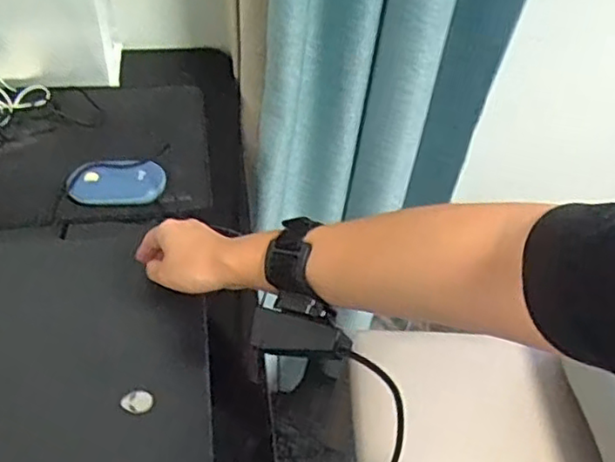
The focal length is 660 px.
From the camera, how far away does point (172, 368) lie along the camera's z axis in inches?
24.67

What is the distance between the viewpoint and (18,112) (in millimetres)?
801

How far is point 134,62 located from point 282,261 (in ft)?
1.84

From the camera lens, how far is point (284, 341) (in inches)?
18.64

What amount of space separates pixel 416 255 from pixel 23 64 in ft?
2.15

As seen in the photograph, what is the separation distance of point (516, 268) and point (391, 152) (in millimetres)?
531

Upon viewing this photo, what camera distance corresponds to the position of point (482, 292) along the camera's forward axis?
1.275 ft

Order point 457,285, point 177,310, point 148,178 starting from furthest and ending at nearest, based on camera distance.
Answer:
1. point 148,178
2. point 177,310
3. point 457,285

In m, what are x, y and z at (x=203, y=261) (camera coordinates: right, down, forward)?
(-0.081, 0.024, 0.509)

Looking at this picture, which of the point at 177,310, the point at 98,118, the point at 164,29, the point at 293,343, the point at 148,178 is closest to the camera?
the point at 293,343

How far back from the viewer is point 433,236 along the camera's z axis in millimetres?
396

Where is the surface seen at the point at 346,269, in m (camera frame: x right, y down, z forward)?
(0.025, 0.025, 0.424)

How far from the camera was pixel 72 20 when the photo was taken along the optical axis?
80.8 centimetres

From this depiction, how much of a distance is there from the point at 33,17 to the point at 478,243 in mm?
659

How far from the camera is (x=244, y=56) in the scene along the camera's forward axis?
0.83m

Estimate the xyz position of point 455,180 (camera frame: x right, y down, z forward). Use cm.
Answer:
(24.9, -8.4, 110.7)

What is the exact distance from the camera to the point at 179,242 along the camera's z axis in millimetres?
536

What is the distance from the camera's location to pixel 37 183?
741mm

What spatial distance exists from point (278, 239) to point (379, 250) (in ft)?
0.33

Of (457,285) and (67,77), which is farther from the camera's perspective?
(67,77)

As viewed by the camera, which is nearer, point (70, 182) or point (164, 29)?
point (70, 182)

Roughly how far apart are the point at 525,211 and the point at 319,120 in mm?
544

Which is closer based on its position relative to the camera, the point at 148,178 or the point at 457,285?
the point at 457,285
